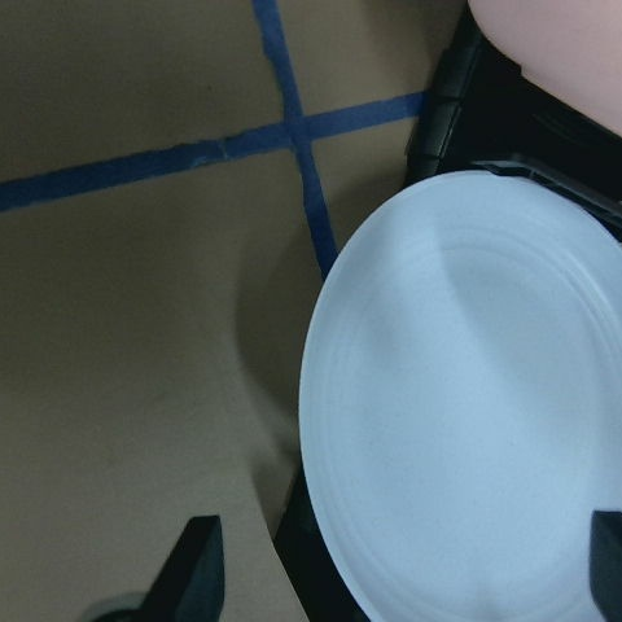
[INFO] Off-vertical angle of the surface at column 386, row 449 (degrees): 83°
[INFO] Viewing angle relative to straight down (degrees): 21°
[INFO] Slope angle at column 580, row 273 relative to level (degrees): 28°
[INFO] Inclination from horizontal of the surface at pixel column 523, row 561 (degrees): 34°
